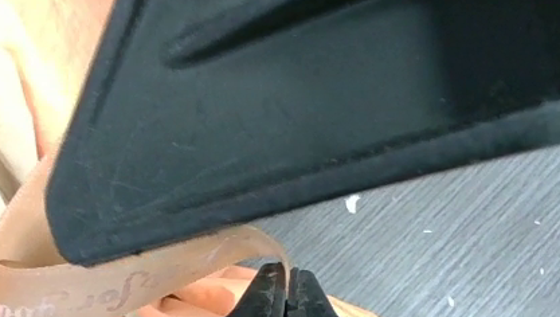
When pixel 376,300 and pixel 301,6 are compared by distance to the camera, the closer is pixel 301,6.
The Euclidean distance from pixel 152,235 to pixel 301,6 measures 0.04 m.
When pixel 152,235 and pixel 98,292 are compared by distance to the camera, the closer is pixel 152,235.
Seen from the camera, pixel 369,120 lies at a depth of 0.07 m.
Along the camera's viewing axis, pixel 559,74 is 0.06 m out.
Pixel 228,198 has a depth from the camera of 0.08 m.
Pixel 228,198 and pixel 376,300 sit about 0.19 m from each other.
